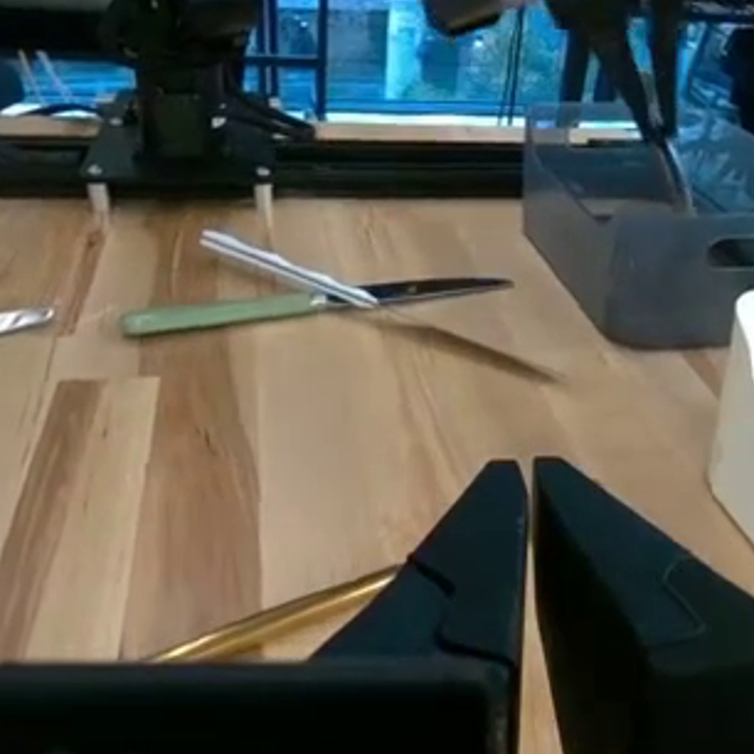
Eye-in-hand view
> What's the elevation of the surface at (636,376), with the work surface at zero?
Approx. 0.0 cm.
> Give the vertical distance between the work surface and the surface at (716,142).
Approx. 7.1 cm.
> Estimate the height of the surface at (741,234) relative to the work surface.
Approx. 7.2 cm.
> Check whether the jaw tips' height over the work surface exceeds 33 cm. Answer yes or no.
No.
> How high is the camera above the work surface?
Approx. 21.9 cm.
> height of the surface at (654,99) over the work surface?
Approx. 13.0 cm.
